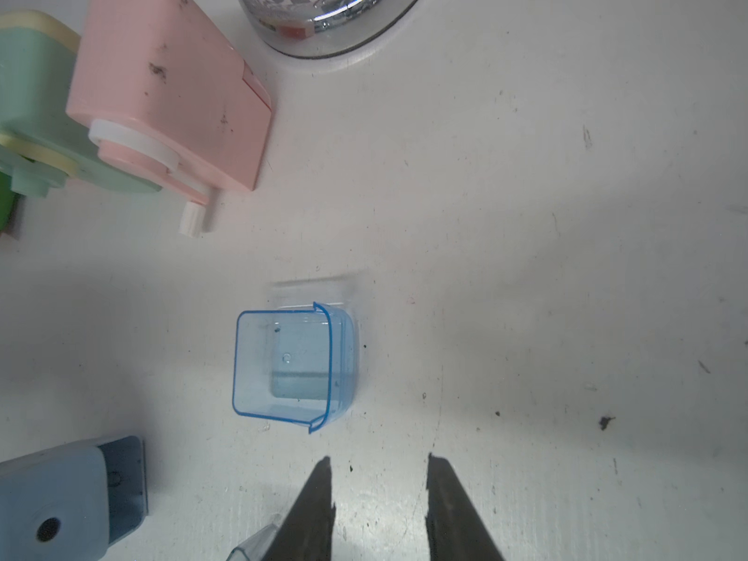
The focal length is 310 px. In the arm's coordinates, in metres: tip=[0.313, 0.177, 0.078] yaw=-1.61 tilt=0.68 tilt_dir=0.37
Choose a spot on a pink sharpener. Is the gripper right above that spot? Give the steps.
Pink sharpener: pixel (170, 104)
Spot straight below the gripper: (407, 416)
Error right in the image ≈ -0.095 m
Error up in the image ≈ 0.136 m
Image right, in the arm's axes = (cos(yaw), sin(yaw)) = (cos(-1.61), sin(-1.61)) = (-0.039, -0.999)
Image up, in the arm's axes = (-sin(yaw), cos(yaw)) = (0.999, -0.039)
Move = error right · image right + error up · image up = -0.095 · (-0.039, -0.999) + 0.136 · (0.999, -0.039) = (0.140, 0.090) m
Goal = tip + move = (0.313, 0.177) + (0.140, 0.090) = (0.453, 0.267) m
Length of the move = √(0.140² + 0.090²) = 0.166 m
Lined up (within 0.02 m)? 0.166 ≥ 0.02, so no
